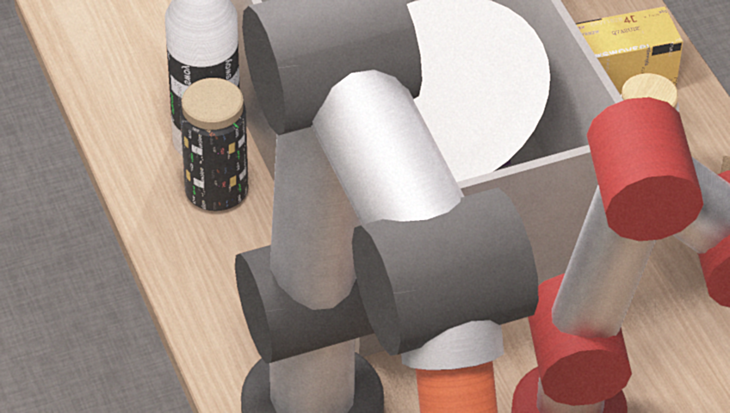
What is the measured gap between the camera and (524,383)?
2438 millimetres

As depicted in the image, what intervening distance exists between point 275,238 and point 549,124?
538 mm

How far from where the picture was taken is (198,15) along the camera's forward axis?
8.284 feet

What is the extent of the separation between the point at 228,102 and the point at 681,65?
561mm

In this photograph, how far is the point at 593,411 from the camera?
2.389 metres

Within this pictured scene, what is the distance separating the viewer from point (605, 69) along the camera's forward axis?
270.0 cm

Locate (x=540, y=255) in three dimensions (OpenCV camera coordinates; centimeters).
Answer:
(17.8, 4.9, 248.8)

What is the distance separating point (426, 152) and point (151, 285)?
2.232 ft

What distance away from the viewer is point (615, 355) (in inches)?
90.34

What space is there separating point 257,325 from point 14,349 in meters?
1.414

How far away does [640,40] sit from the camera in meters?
2.700

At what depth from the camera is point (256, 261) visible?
2.261 metres

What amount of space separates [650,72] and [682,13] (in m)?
1.437

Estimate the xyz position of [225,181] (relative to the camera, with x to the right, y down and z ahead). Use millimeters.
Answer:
(-148, -27, 2590)

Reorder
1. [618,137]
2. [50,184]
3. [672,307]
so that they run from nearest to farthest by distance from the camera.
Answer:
1. [618,137]
2. [672,307]
3. [50,184]

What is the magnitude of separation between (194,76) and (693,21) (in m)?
1.720

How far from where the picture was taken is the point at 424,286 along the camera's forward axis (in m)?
1.898

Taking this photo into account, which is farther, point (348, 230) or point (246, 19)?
point (348, 230)

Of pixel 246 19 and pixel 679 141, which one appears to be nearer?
pixel 246 19

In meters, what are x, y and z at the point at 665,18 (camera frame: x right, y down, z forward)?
(0.335, -0.209, 2.724)

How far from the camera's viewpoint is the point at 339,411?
2.395 metres

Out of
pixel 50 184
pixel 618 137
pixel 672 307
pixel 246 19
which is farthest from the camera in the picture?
pixel 50 184
